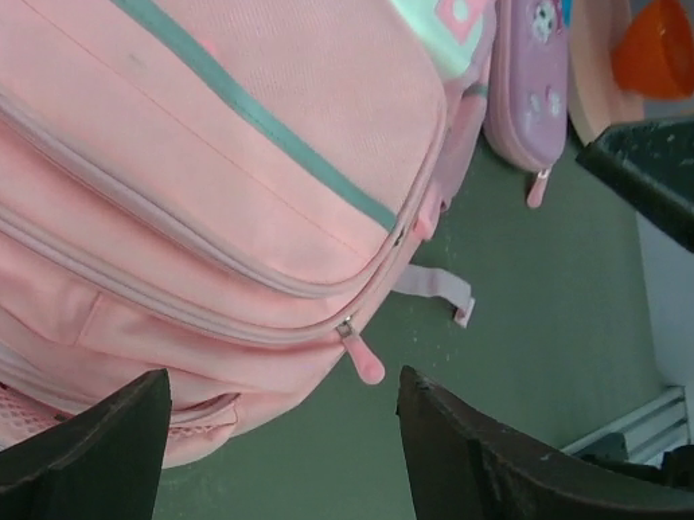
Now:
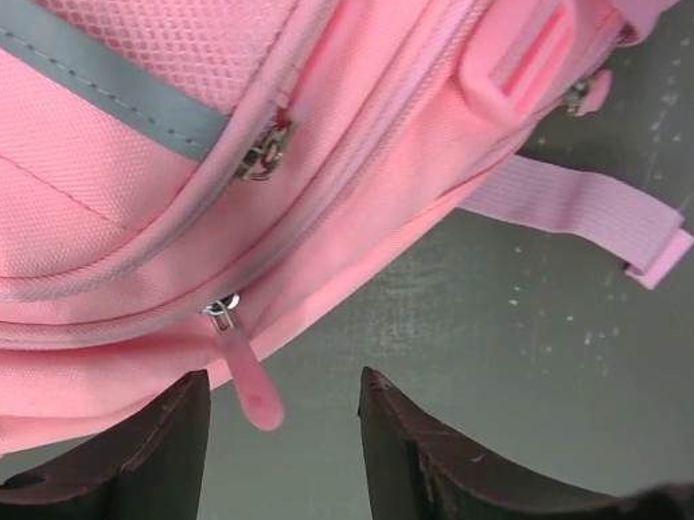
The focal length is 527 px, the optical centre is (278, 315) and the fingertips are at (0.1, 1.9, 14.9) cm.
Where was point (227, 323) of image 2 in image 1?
[350, 331]
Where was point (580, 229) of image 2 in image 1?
[441, 292]
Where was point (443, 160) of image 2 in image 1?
[408, 252]
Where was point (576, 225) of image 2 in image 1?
[438, 291]
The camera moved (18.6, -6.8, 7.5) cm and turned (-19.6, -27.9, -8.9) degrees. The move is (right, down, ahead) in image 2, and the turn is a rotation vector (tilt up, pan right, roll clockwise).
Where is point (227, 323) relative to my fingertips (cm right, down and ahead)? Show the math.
In image 1: (350, 331)
Lens distortion: small
Corrected for the turn = (350, 331) rotated by (19.6, 27.9, 8.9) degrees = (683, 163)
Parallax in x = 683 - 227 = 456 px
Pixels from centre = 683 - 278 = 405 px
Depth = (focal length × move right - pixels from centre × move ahead) / parallax = (527 × 18.6 - 405 × 7.5) / 456 = (9802.2 - 3037.5) / 456 = 6764.7 / 456 = 14.8 cm
Right of the camera = (x - centre x) × depth / focal length = (227 - 278) × 14.8 / 527 = -1.4 cm
Down from the camera = (y - centre y) × depth / focal length = (323 - 315) × 14.8 / 527 = 0.2 cm
Offset = (right, down, depth) - fingertips = (-1.4, 0.2, 14.8) - (0.1, 1.9, 14.9) = (-1.5, -1.7, -0.1) cm
Between the fingers? maybe
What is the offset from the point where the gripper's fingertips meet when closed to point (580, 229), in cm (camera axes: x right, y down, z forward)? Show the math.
In image 1: (441, 292)
Lens distortion: small
Corrected for the turn = (441, 292) rotated by (19.6, 27.9, 8.9) degrees = (864, 117)
Parallax in x = 864 - 580 = 284 px
Pixels from centre = 864 - 278 = 586 px
Depth = (focal length × move right - pixels from centre × move ahead) / parallax = (527 × 18.6 - 586 × 7.5) / 284 = (9802.2 - 4395) / 284 = 5407.2 / 284 = 19.0 cm
Right of the camera = (x - centre x) × depth / focal length = (580 - 278) × 19.0 / 527 = 10.9 cm
Down from the camera = (y - centre y) × depth / focal length = (229 - 315) × 19.0 / 527 = -3.1 cm
Offset = (right, down, depth) - fingertips = (10.9, -3.1, 19.0) - (0.1, 1.9, 14.9) = (10.8, -5.0, 4.1) cm
Between the fingers? no
